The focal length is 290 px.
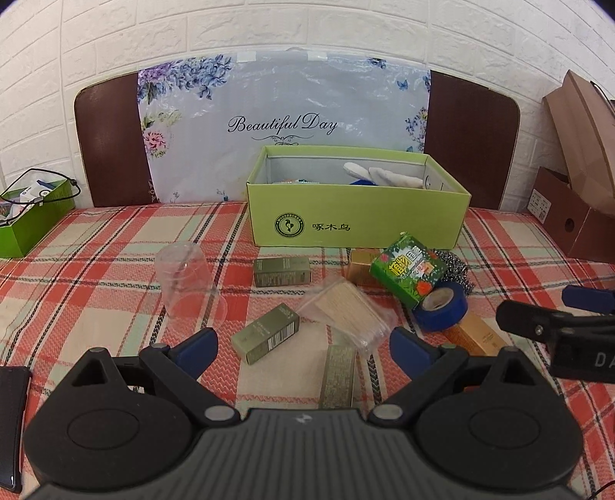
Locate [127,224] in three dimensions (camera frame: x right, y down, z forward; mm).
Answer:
(-297, -61, 415)

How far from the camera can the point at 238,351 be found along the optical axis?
0.758ft

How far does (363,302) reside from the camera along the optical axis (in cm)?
26.9

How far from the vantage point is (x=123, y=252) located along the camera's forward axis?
35.3cm

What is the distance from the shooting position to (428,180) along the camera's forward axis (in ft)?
1.43

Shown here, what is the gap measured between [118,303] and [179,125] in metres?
0.30

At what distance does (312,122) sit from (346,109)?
58 mm

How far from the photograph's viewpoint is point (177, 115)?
15.41 inches

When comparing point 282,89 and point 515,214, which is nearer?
point 282,89

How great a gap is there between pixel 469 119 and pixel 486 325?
0.37m

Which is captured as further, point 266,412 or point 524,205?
point 524,205

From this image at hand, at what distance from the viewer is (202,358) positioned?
0.12 m

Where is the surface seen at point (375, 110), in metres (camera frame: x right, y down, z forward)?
(0.116, -0.239, 0.401)

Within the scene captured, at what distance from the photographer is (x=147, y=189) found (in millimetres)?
472

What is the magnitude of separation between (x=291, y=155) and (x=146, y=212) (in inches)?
10.76

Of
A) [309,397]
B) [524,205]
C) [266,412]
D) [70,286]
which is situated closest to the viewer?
[266,412]

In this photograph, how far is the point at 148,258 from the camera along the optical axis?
1.126 feet
